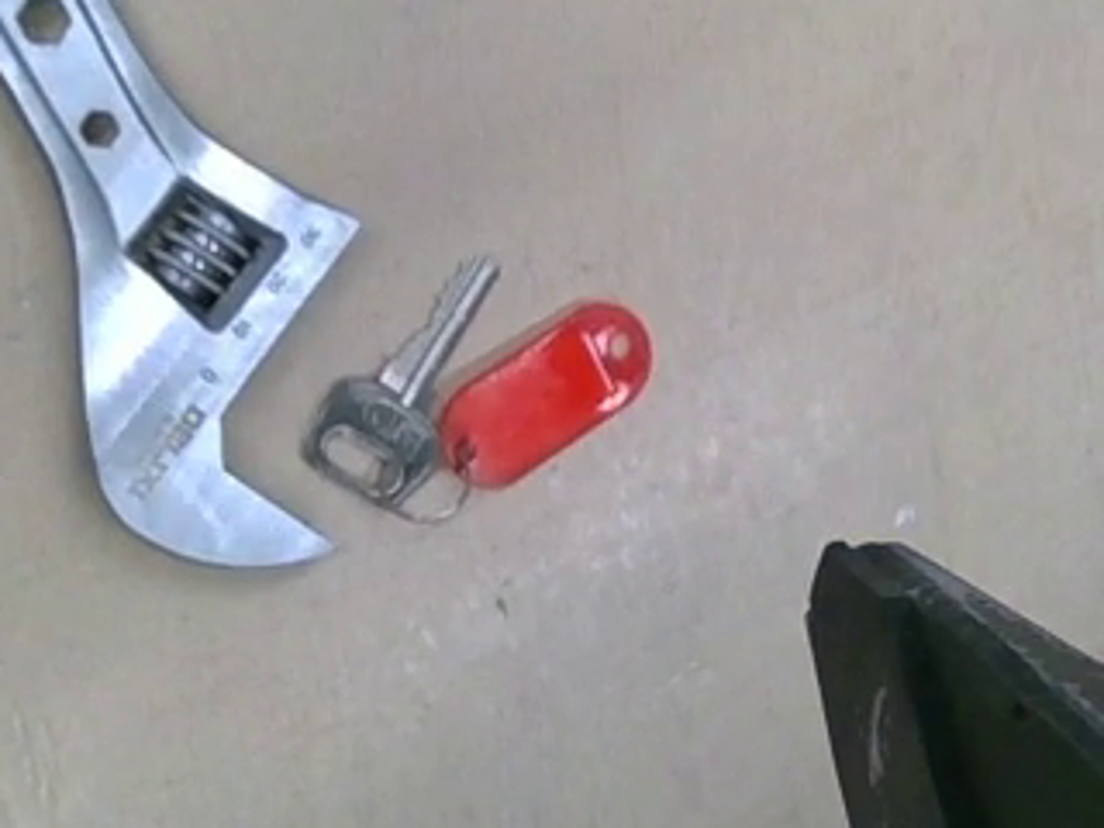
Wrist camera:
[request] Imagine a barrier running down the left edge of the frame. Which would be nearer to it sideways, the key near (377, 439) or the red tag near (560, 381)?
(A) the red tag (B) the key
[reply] B
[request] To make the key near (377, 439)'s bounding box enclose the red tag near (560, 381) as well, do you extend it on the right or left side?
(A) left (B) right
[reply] B
